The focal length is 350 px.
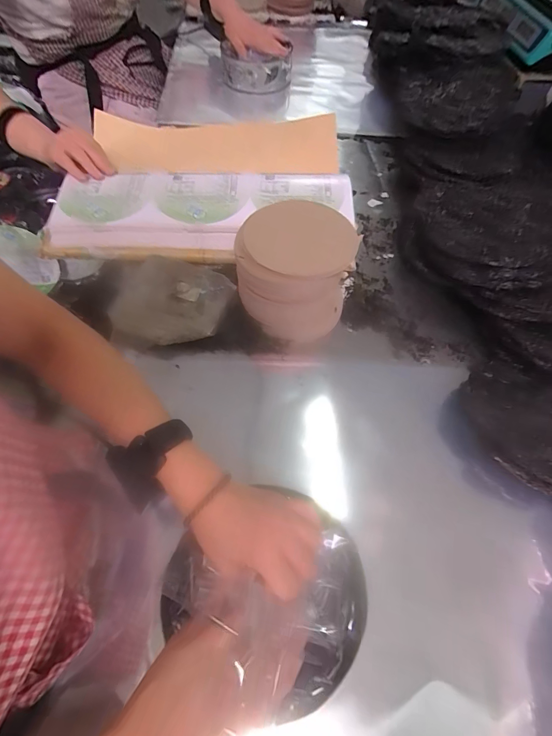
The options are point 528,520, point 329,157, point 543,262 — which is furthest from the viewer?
point 329,157

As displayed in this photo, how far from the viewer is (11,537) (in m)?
0.221

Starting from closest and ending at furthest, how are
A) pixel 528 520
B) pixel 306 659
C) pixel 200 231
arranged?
pixel 306 659 < pixel 528 520 < pixel 200 231

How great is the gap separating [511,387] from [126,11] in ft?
3.547

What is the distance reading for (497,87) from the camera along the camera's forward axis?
65.2 centimetres

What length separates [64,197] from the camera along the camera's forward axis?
570 millimetres

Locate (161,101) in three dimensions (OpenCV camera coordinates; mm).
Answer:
(-283, -661, 865)

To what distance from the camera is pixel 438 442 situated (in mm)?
464

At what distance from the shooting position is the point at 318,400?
48.2cm

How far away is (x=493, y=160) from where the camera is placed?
639 millimetres

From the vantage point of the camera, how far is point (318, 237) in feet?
1.457

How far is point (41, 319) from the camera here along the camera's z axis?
0.286m

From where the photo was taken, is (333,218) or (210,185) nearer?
(333,218)

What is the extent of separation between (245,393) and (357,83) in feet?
2.853

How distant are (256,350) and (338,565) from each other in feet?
0.951

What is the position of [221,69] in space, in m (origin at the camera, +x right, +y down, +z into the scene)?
(-0.128, -0.709, 0.829)

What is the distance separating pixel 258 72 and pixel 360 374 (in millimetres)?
776

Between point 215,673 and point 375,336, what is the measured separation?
43.8cm

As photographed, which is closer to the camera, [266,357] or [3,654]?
[3,654]

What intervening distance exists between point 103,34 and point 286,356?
0.847m

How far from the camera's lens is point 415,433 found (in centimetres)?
47.1

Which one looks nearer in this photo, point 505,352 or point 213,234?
point 505,352

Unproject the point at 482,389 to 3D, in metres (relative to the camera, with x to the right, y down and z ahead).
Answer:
(0.267, 0.028, 0.452)
